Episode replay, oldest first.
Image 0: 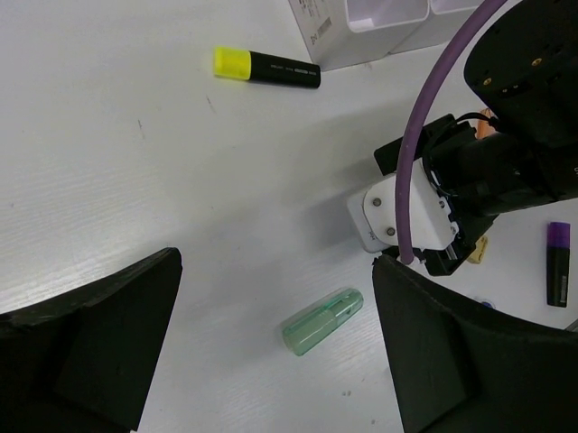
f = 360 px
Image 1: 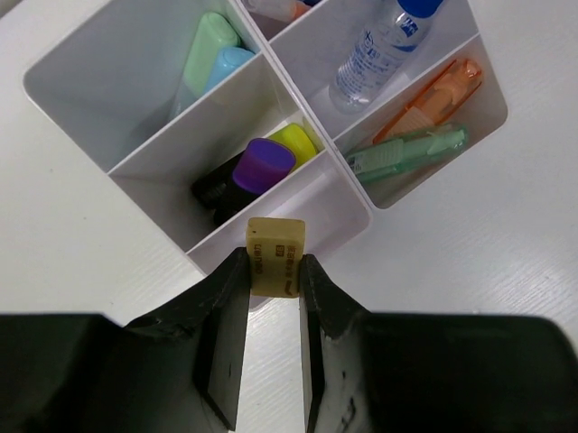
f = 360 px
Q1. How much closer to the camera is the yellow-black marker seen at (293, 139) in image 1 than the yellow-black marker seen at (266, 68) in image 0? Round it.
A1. 14 cm.

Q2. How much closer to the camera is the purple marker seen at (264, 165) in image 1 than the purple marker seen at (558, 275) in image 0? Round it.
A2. 25 cm.

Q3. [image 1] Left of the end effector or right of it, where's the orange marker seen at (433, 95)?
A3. Right.

